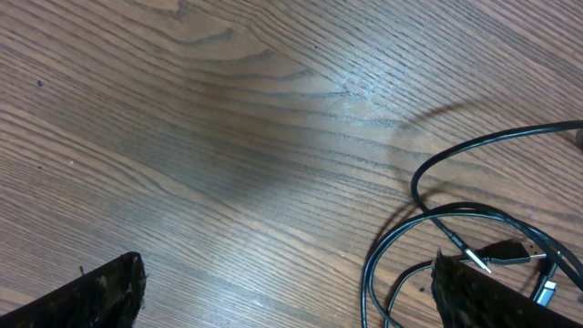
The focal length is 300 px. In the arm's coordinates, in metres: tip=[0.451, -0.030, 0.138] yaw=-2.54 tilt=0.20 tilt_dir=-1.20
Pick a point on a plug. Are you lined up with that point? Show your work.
Plug: at (510, 251)
Spot straight below the gripper: (283, 160)
Gap right in the picture ≈ 0.199 m
Gap up in the picture ≈ -0.082 m
Picture right, in the arm's axes = (cos(yaw), sin(yaw)) = (cos(-2.54), sin(-2.54)) = (-0.824, -0.566)
Picture up, in the arm's axes = (-sin(yaw), cos(yaw)) = (0.566, -0.824)
Move = gap right * picture right + gap up * picture up = 0.199 * (-0.824, -0.566) + (-0.082) * (0.566, -0.824) = (-0.210, -0.045) m
Target = tip + move = (0.451, -0.030) + (-0.210, -0.045) = (0.241, -0.075) m
Length of the move = sqrt((-0.210)^2 + (-0.045)^2) = 0.215 m
Lined up (within 0.02 m)? 0.215 >= 0.02, so no
